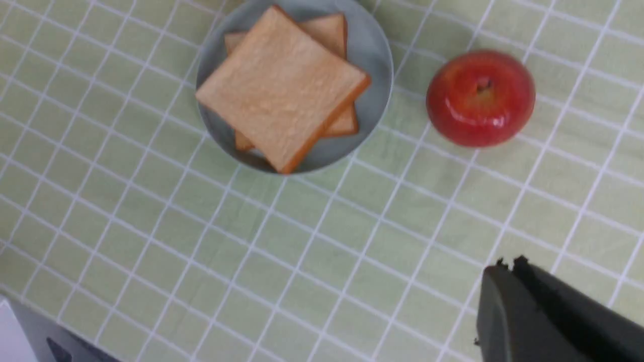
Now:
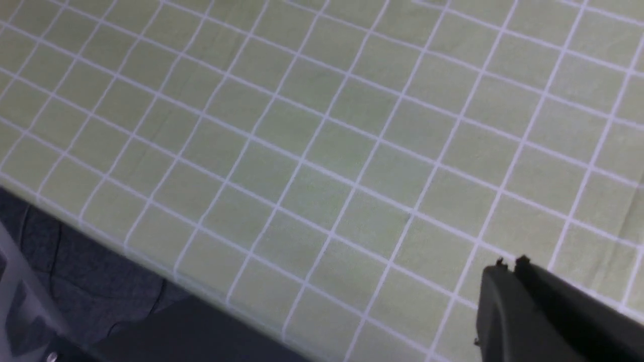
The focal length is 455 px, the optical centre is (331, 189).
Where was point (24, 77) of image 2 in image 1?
[67, 228]
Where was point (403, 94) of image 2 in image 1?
[413, 280]
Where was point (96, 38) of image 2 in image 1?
[129, 195]
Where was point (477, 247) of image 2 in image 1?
out of view
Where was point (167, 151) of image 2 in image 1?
[203, 314]
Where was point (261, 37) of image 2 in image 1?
[282, 214]
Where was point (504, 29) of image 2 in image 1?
[506, 225]
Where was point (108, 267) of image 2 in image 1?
hidden
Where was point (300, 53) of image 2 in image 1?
[317, 232]
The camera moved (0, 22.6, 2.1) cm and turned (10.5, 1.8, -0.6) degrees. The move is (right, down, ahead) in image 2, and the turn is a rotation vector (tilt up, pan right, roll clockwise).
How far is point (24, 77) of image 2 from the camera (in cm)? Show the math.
Same point in image 1: (67, 228)
Lens distortion: small
Corrected for the turn = (67, 228) rotated by (-10.5, -1.8, 0.6) degrees = (37, 313)
Shift in y = 313 - 77 = 236 px
Pixels from centre = 313 - 189 = 124 px
Depth = (focal length * move down - pixels from centre * move ahead) / shift = (455 * 22.6 - 124 * 2.1) / 236 = (10283 - 260.4) / 236 = 10022.6 / 236 = 42.5 cm
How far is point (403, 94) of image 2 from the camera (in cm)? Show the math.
Same point in image 1: (413, 280)
Lens distortion: small
Corrected for the turn = (413, 280) rotated by (-10.5, -1.8, 0.6) degrees = (401, 371)
Shift in y = 371 - 94 = 277 px
Pixels from centre = 371 - 189 = 182 px
Depth = (focal length * move down - pixels from centre * move ahead) / shift = (455 * 22.6 - 182 * 2.1) / 277 = (10283 - 382.2) / 277 = 9900.8 / 277 = 35.7 cm
